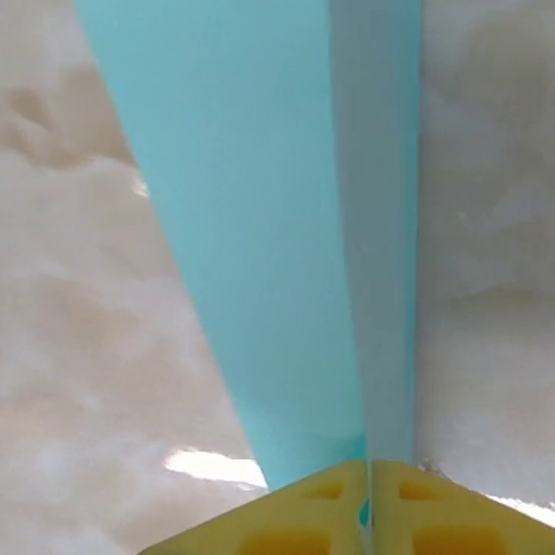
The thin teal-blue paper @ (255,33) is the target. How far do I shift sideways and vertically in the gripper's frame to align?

Left: 2.8 centimeters and up: 5.9 centimeters.

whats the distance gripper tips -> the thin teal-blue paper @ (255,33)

11.0 centimeters.

